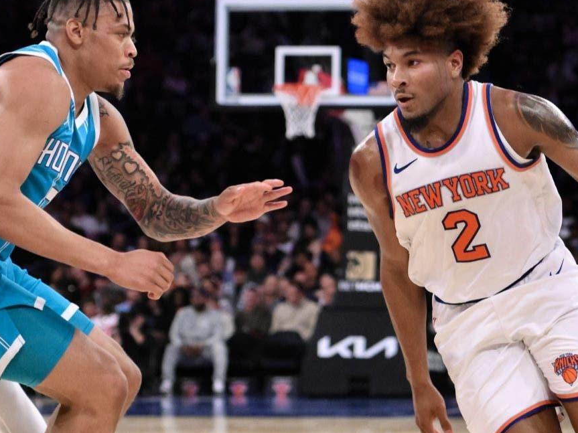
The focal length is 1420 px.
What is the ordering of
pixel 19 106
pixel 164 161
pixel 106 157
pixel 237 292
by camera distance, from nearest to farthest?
pixel 19 106 → pixel 106 157 → pixel 237 292 → pixel 164 161

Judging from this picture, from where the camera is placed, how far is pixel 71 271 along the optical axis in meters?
17.4

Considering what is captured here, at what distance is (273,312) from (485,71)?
9.11 meters

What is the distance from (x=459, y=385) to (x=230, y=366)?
455 inches

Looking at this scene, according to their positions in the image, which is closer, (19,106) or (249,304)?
(19,106)

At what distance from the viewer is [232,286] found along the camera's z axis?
17.4m

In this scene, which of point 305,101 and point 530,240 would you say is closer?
point 530,240

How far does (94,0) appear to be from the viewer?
446cm

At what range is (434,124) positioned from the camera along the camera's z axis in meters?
4.65

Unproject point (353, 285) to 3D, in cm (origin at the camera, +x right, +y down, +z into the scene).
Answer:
(68, 73, 1504)

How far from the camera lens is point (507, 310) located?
4574 mm

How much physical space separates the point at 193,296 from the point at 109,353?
11.8m

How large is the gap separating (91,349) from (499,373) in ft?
4.27

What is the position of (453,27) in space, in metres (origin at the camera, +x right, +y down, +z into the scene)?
(0.54, -0.62, 4.66)

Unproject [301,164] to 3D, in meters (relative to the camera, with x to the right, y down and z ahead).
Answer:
(0.20, -0.80, 22.13)

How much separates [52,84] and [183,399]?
11381mm

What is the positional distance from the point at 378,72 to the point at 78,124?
1040cm

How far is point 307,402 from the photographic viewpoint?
14820 millimetres

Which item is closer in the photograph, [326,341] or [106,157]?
[106,157]

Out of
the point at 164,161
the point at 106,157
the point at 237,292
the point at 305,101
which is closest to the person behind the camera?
the point at 106,157

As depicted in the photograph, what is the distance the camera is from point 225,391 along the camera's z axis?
16227 mm

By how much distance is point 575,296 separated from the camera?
462 cm

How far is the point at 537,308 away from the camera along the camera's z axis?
179 inches
